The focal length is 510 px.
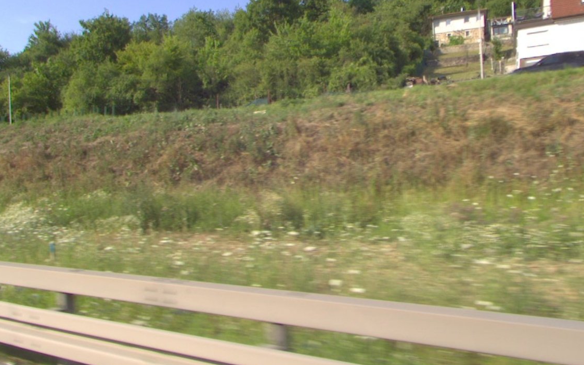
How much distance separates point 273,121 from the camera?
2414 centimetres

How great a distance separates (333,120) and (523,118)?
298 inches

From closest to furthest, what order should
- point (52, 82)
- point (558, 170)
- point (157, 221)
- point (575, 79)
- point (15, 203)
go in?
1. point (558, 170)
2. point (157, 221)
3. point (15, 203)
4. point (575, 79)
5. point (52, 82)

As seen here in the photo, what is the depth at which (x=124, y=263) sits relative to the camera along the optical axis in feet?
27.7

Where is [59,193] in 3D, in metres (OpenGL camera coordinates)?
(-9.93, -0.44, -21.66)

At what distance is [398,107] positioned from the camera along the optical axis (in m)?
22.9

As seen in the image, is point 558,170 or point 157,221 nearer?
point 558,170

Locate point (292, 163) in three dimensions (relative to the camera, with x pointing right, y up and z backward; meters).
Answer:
(0.02, 0.73, -20.06)

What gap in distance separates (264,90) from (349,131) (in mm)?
27109

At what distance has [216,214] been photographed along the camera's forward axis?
55.8ft

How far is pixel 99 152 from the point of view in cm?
2515

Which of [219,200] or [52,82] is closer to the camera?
[219,200]

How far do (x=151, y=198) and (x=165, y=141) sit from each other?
23.7 feet

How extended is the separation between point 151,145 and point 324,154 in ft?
28.8

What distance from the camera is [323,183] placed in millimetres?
18346

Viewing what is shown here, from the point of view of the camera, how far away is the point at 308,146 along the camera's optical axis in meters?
20.5

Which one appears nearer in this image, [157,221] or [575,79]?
[157,221]

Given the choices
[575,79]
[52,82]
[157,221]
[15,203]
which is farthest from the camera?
[52,82]

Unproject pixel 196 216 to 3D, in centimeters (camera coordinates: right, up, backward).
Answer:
(-324, -111, -1733)

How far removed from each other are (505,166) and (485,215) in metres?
4.75

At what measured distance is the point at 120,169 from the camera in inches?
930

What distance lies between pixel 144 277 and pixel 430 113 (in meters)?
14.6

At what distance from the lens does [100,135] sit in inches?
1092
